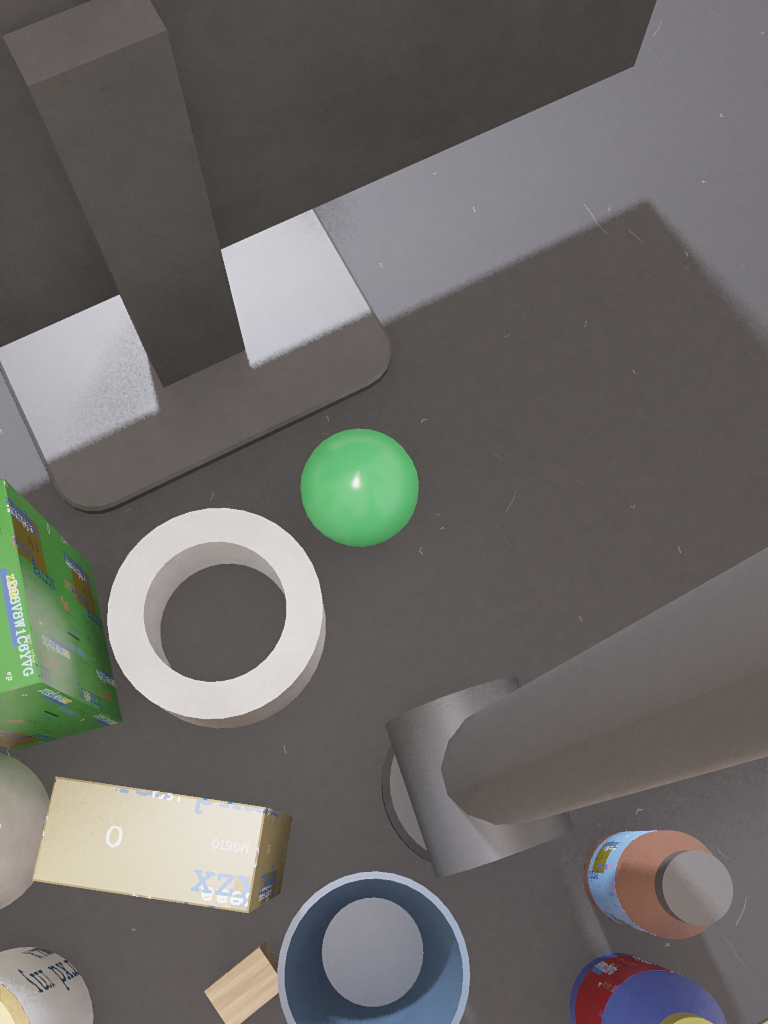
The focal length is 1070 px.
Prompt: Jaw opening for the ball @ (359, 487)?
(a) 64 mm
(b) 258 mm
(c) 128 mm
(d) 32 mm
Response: a

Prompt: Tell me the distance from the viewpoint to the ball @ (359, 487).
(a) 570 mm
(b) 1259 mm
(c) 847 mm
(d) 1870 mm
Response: a

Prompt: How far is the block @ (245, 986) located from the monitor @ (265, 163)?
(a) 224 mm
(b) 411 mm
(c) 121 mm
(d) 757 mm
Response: b

